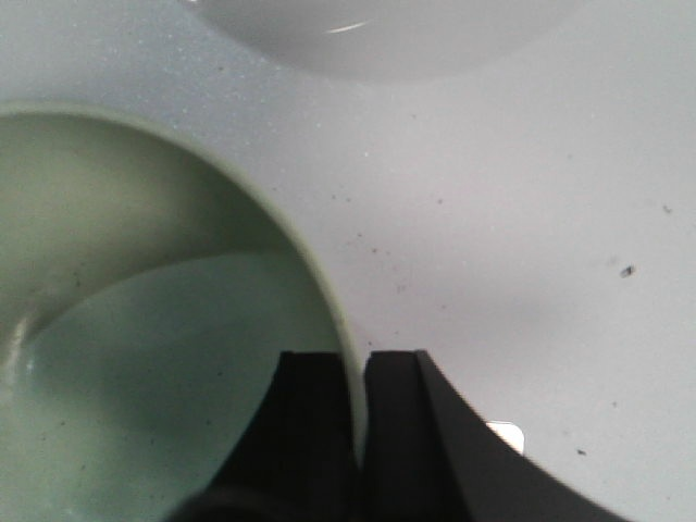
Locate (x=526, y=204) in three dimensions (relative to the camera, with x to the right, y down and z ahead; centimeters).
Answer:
(5.6, -1.3, 16.6)

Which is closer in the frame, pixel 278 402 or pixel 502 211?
pixel 278 402

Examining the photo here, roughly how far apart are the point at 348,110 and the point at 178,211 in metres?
0.061

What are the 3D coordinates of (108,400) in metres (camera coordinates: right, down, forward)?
(-0.071, 0.046, 0.163)

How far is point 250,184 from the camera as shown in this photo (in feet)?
0.533

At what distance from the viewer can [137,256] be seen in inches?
6.34

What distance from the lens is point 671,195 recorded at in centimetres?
16.6

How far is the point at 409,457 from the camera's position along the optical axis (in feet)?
0.273

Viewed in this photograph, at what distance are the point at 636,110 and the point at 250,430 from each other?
0.496ft

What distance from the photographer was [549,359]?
0.164m

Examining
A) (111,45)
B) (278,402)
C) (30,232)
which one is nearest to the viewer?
(278,402)

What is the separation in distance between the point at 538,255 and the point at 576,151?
34 millimetres

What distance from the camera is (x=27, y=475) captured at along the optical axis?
6.32 inches

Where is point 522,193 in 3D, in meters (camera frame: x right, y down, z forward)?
(0.055, -0.017, 0.167)

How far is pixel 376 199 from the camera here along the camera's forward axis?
167mm

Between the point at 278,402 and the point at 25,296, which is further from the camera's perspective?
the point at 25,296

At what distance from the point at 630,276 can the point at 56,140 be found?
0.166 meters

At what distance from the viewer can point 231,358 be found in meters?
0.162

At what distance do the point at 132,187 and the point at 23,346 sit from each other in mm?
63

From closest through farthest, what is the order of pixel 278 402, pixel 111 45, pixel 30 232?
pixel 278 402, pixel 30 232, pixel 111 45

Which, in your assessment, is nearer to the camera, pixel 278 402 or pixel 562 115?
pixel 278 402

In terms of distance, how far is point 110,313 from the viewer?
164 millimetres
